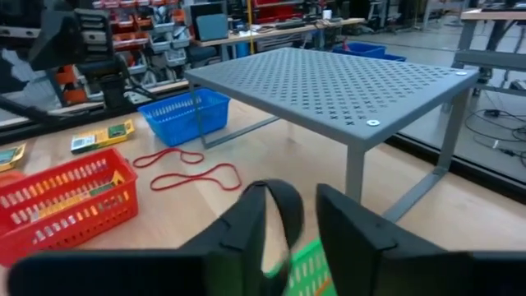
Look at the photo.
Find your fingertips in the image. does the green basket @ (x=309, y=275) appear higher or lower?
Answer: Lower
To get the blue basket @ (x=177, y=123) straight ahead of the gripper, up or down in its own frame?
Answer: Down
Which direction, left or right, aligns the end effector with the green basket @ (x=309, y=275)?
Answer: Right
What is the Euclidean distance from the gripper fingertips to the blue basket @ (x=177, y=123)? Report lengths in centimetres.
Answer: 40.2 centimetres
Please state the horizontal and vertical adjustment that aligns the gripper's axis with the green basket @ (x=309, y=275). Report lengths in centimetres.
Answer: Right: 2.5 centimetres / down: 11.1 centimetres
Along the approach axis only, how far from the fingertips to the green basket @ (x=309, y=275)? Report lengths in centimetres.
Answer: 6.4 centimetres
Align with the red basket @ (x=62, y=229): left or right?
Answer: Left
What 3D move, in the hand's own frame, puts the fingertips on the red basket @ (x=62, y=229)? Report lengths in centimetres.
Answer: Left: 22.5 centimetres / down: 12.3 centimetres / forward: 13.5 centimetres
